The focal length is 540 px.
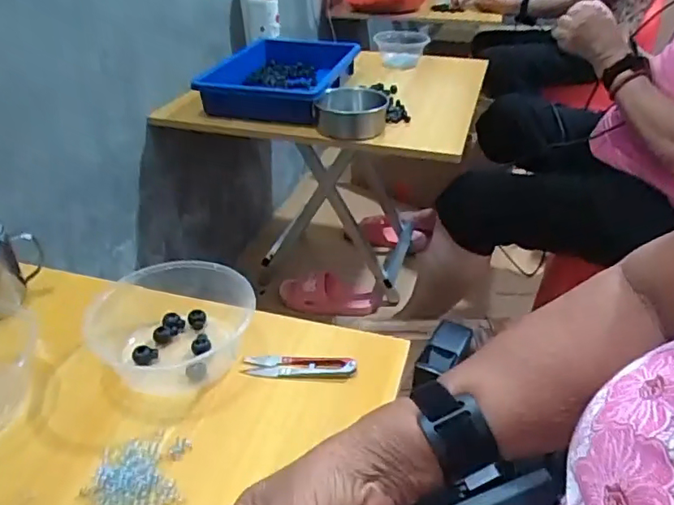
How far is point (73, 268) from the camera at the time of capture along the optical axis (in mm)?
953

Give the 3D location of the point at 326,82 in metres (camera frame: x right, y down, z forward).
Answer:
(-0.020, -0.337, 1.066)

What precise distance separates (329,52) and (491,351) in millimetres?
1037

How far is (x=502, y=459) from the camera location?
12.69 inches

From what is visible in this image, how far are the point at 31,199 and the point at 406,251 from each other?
97.0cm

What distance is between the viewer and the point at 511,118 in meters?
1.36

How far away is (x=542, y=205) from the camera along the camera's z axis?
0.93 metres

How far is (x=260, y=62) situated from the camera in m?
1.12

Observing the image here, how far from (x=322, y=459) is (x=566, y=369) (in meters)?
0.15

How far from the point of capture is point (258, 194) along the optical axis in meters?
1.50

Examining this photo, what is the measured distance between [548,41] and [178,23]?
47.56 inches

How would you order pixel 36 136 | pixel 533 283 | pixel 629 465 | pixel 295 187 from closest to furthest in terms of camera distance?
1. pixel 629 465
2. pixel 36 136
3. pixel 533 283
4. pixel 295 187

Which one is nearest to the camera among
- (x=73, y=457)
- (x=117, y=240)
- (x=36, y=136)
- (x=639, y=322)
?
(x=639, y=322)

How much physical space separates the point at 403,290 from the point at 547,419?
3.628ft

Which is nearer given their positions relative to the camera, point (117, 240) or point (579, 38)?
point (579, 38)

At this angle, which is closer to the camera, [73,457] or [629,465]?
[629,465]

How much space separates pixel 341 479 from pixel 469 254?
0.71 metres

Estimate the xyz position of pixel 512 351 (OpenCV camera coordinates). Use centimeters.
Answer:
(10.7, 6.0, 32.7)

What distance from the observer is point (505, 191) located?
918 mm

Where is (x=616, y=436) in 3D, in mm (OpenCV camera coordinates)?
(109, 72, 210)

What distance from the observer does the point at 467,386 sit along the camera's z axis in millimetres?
331

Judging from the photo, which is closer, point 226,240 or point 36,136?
point 36,136

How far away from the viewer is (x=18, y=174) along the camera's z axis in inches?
30.97
